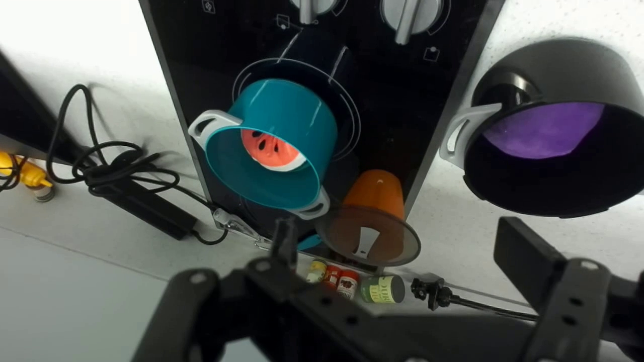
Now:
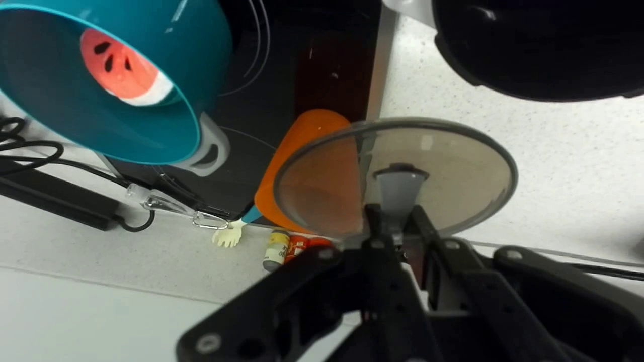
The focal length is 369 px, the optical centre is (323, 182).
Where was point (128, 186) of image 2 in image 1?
[215, 209]
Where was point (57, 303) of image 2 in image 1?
[137, 293]
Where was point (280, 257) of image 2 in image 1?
[318, 281]
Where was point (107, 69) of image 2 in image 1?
[260, 148]
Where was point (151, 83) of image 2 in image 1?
[289, 161]
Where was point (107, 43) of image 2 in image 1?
[262, 131]
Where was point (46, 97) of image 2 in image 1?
[222, 159]
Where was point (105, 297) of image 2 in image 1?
hidden
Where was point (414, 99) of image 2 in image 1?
[443, 186]
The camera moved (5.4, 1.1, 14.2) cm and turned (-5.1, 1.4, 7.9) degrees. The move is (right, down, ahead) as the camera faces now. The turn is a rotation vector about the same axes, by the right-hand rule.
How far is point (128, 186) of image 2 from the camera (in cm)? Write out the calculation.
In image 1: (215, 209)
Lens distortion: small
Without the rotation = (215, 209) rotated by (5.1, -1.4, -7.9) degrees = (208, 192)
Disparity in x = 208 - 128 = 80 px
Pixels from centre = 208 - 323 = -115 px
Depth = (focal length · move right - pixels from centre · move ahead) / disparity = (369 · 5.4 - (-115) · 14.2) / 80 = (1992.6 - (-1633)) / 80 = 3625.6 / 80 = 45.3 cm
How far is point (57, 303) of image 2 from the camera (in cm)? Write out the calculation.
In image 1: (137, 293)
Lens distortion: small
Without the rotation = (137, 293) rotated by (5.1, -1.4, -7.9) degrees = (145, 284)
Disparity in x = 145 - 57 = 88 px
Pixels from centre = 145 - 323 = -178 px
Depth = (focal length · move right - pixels from centre · move ahead) / disparity = (369 · 5.4 - (-178) · 14.2) / 88 = (1992.6 - (-2527.6)) / 88 = 4520.2 / 88 = 51.4 cm
